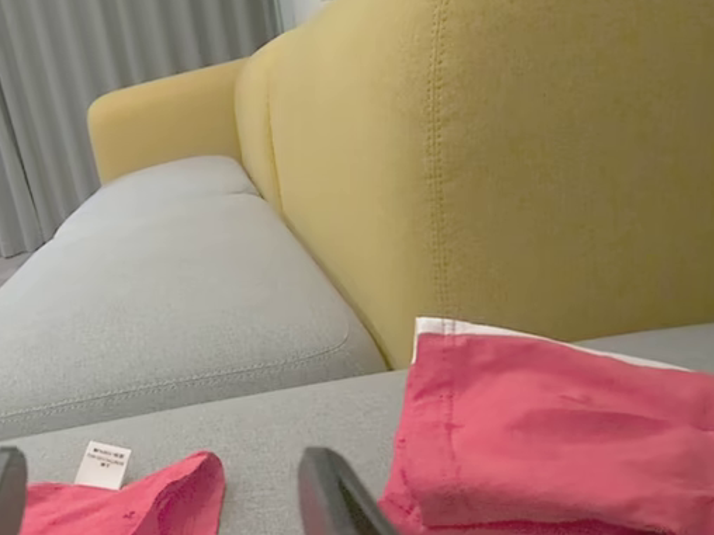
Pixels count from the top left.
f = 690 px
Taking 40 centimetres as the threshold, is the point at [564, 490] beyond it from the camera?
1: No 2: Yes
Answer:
1
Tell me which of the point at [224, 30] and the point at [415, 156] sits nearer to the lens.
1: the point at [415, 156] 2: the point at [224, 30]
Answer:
1
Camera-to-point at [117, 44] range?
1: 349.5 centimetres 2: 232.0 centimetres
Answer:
1
